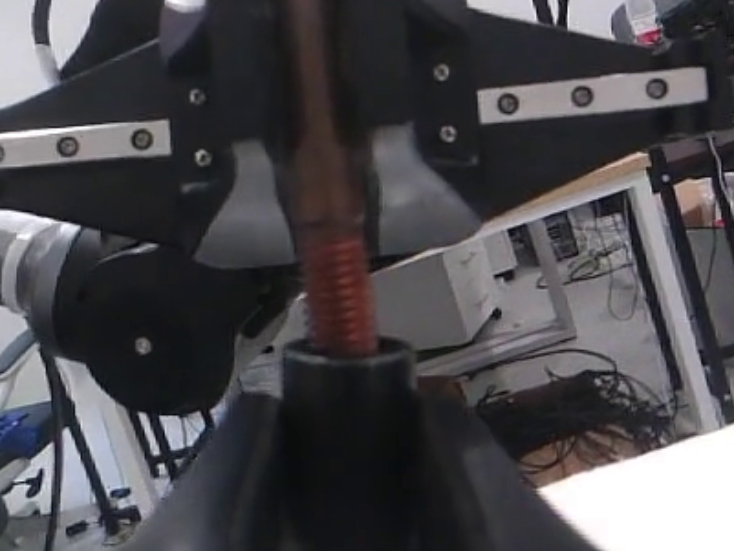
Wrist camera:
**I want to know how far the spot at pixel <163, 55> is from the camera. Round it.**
0.17 meters

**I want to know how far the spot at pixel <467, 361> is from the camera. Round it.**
2.92 meters

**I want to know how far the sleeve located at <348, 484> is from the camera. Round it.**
0.11 meters

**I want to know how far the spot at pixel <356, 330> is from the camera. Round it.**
0.11 meters

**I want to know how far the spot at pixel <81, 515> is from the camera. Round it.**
2.70 meters

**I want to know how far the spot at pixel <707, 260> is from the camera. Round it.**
2.27 meters

